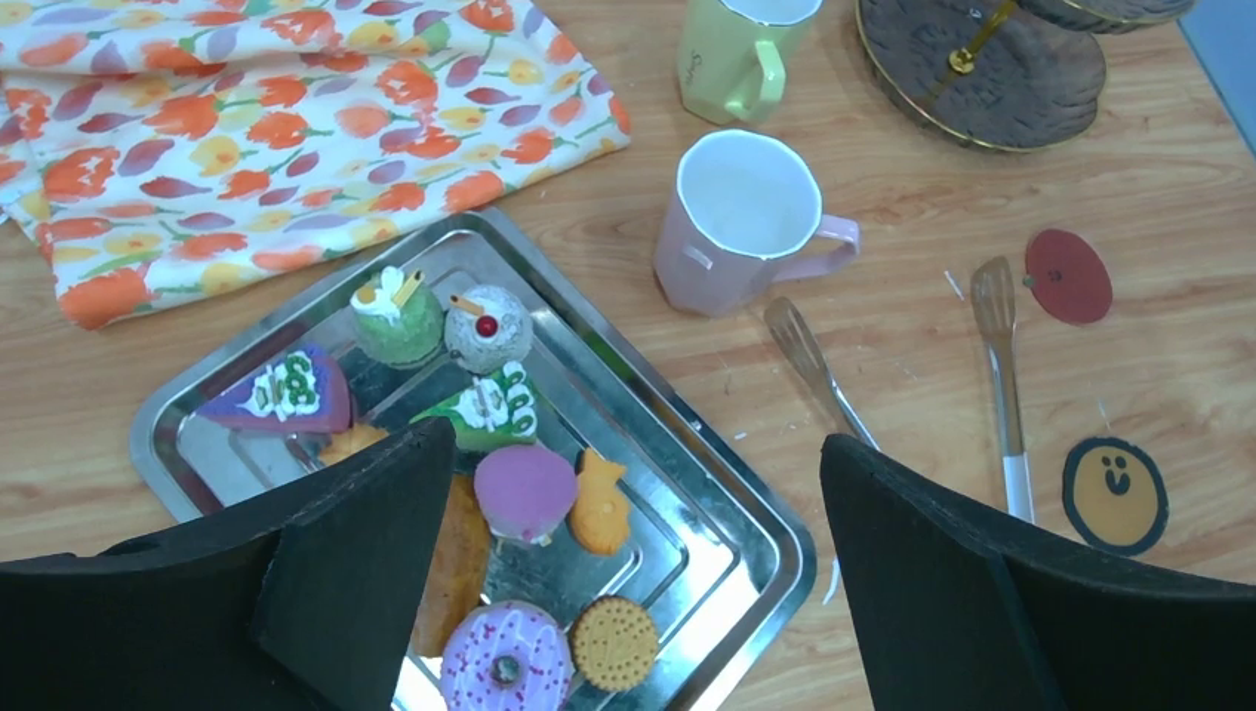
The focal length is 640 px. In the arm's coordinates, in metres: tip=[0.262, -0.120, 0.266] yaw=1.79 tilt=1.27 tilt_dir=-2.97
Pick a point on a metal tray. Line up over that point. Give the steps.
Metal tray: at (713, 563)
Going straight down, the gripper lands at: (569, 551)
Gap right in the image ≈ 0.088 m
Gap up in the image ≈ -0.003 m
Image right, in the arm's axes = (cos(yaw), sin(yaw)) = (cos(1.79), sin(1.79)) = (-0.217, 0.976)
Image up, in the arm's axes = (-sin(yaw), cos(yaw)) = (-0.976, -0.217)
Move = gap right · image right + gap up · image up = 0.088 · (-0.217, 0.976) + (-0.003) · (-0.976, -0.217) = (-0.016, 0.087) m
Goal = tip + move = (0.262, -0.120) + (-0.016, 0.087) = (0.246, -0.033) m
Length of the move = √((-0.016)² + 0.087²) = 0.088 m
Lined up already (within 0.02 m)? 0.088 ≥ 0.02, so no
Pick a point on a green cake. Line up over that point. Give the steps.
Green cake: at (490, 411)
Going straight down, the gripper lands at: (569, 551)
Gap right in the image ≈ -0.051 m
Gap up in the image ≈ 0.071 m
Image right, in the arm's axes = (cos(yaw), sin(yaw)) = (cos(1.79), sin(1.79)) = (-0.217, 0.976)
Image up, in the arm's axes = (-sin(yaw), cos(yaw)) = (-0.976, -0.217)
Move = gap right · image right + gap up · image up = -0.051 · (-0.217, 0.976) + 0.071 · (-0.976, -0.217) = (-0.058, -0.065) m
Goal = tip + move = (0.262, -0.120) + (-0.058, -0.065) = (0.204, -0.185) m
Length of the move = √((-0.058)² + (-0.065)²) = 0.087 m
Lined up already (within 0.02 m)? 0.087 ≥ 0.02, so no
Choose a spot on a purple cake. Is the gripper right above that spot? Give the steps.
Purple cake: at (294, 396)
Going straight down, the gripper lands at: (569, 551)
Gap right in the image ≈ -0.156 m
Gap up in the image ≈ 0.070 m
Image right, in the arm's axes = (cos(yaw), sin(yaw)) = (cos(1.79), sin(1.79)) = (-0.217, 0.976)
Image up, in the arm's axes = (-sin(yaw), cos(yaw)) = (-0.976, -0.217)
Move = gap right · image right + gap up · image up = -0.156 · (-0.217, 0.976) + 0.070 · (-0.976, -0.217) = (-0.034, -0.167) m
Goal = tip + move = (0.262, -0.120) + (-0.034, -0.167) = (0.228, -0.287) m
Length of the move = √((-0.034)² + (-0.167)²) = 0.170 m
Lined up (within 0.02 m)? 0.170 ≥ 0.02, so no
